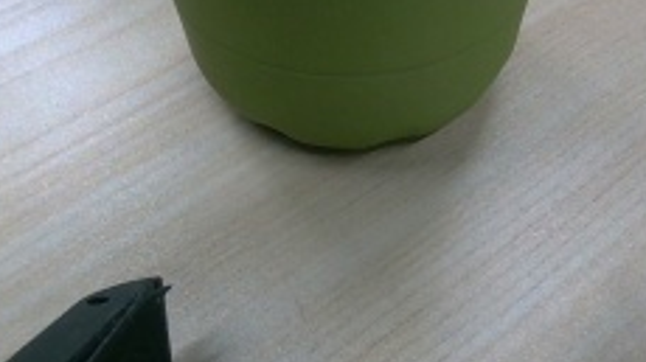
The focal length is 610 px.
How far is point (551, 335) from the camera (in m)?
0.11
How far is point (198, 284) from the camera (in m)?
0.11
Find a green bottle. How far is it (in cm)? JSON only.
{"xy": [349, 21], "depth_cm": 9.4}
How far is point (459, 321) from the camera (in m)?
0.11
